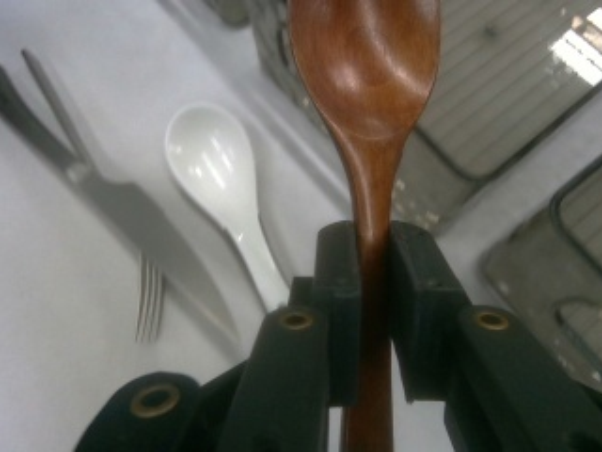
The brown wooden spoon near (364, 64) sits 3 inches from the camera.
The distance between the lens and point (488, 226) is 8 inches.
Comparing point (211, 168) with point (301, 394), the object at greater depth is point (211, 168).
